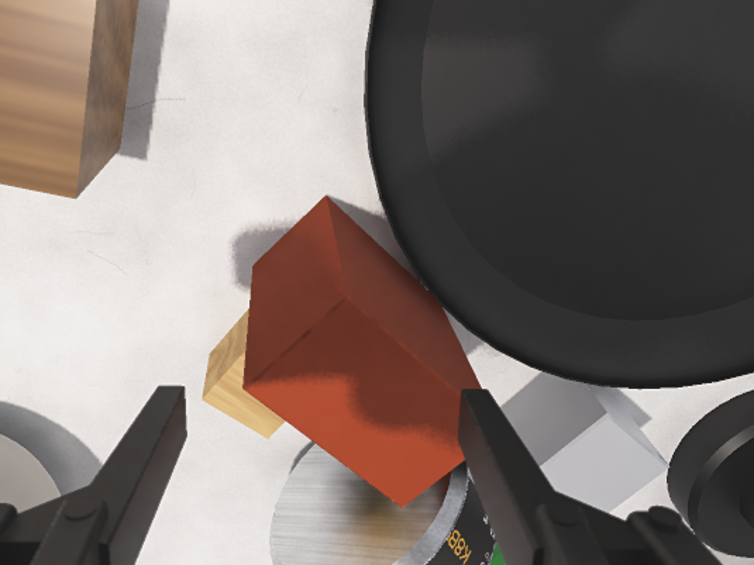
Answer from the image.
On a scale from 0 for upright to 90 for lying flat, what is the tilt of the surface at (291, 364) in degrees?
90
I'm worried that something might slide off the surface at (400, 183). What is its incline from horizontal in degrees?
32
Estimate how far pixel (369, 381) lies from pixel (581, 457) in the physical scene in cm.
11.8
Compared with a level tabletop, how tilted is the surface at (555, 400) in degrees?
90
